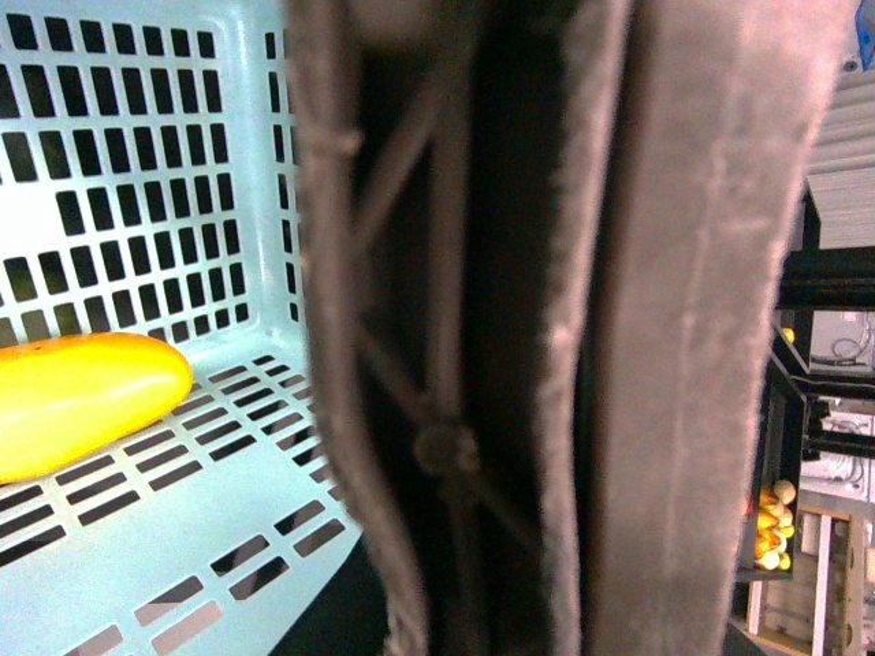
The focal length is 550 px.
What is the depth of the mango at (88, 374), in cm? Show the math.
Actual size ≈ 5.5 cm
Opposite edges: (82, 335), (100, 448)
Size in pixels = √((100 - 82)² + (448 - 335)²) = 114 px
Distance = focal length × actual size / size in pixels = 550 × 5.5 / 114 = 26.5 cm
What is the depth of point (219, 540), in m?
0.23
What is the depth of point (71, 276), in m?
0.27
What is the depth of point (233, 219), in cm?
32.3
